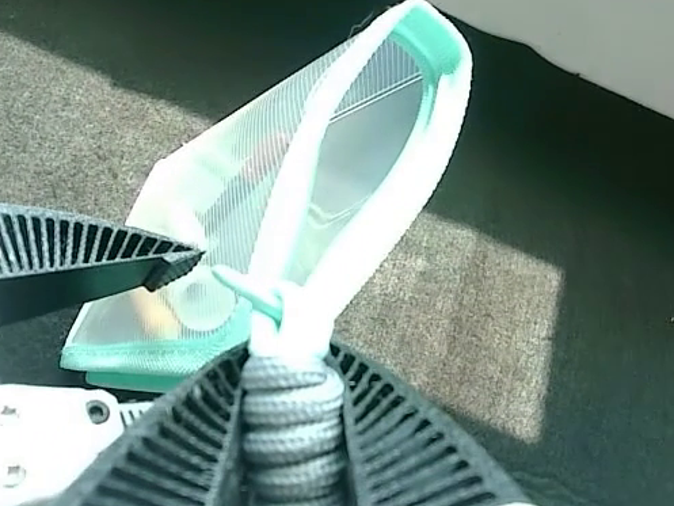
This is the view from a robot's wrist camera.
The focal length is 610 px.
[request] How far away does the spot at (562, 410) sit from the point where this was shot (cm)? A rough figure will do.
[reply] The spot at (562, 410) is at a depth of 37 cm.
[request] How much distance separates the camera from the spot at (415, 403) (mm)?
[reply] The z-distance from the camera to the spot at (415, 403) is 104 mm.
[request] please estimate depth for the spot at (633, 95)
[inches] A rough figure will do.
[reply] The range from the camera to the spot at (633, 95) is 18 in.
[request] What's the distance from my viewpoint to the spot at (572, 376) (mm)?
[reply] The z-distance from the camera to the spot at (572, 376) is 380 mm.
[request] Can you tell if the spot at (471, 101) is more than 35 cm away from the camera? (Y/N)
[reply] Y
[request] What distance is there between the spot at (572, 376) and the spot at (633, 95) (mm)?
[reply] The direct distance between the spot at (572, 376) and the spot at (633, 95) works out to 230 mm.
